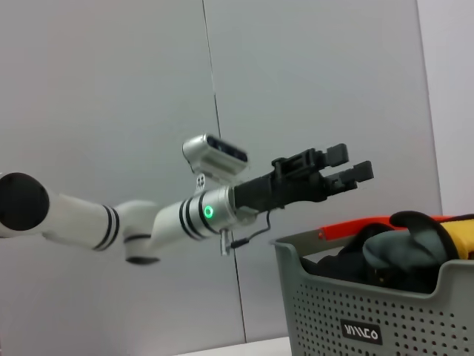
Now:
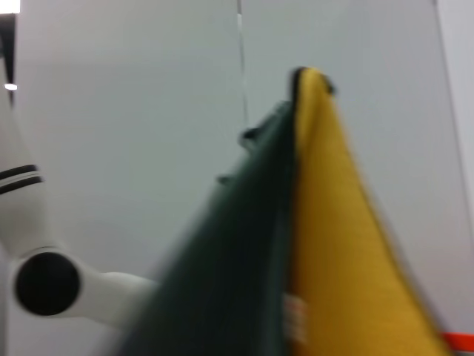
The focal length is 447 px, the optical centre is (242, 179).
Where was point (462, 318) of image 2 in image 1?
[417, 203]
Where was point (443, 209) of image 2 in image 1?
[400, 103]
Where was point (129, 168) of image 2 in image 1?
[86, 83]
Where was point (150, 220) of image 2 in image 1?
[115, 135]
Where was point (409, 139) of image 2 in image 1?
[369, 34]
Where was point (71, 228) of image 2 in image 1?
[35, 149]
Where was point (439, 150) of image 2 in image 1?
[398, 44]
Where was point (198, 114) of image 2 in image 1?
[152, 20]
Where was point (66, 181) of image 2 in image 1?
[22, 101]
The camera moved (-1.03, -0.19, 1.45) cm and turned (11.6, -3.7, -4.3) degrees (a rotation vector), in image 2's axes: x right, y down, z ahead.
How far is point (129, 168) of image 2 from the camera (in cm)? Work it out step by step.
In image 1: (86, 83)
Lens distortion: small
With the camera's turn undone = (86, 83) rotated by (-11.6, 3.7, 4.3) degrees = (125, 166)
Parallax in x = 125 − 129 = -4 px, too small to triangulate
Depth by eye ≈ 76.7 cm
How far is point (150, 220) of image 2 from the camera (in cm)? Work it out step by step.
In image 1: (115, 135)
Lens distortion: small
With the camera's turn undone = (115, 135) rotated by (-11.6, 3.7, 4.3) degrees = (146, 218)
Parallax in x = 146 − 150 = -4 px, too small to triangulate
Depth by eye ≈ 75.8 cm
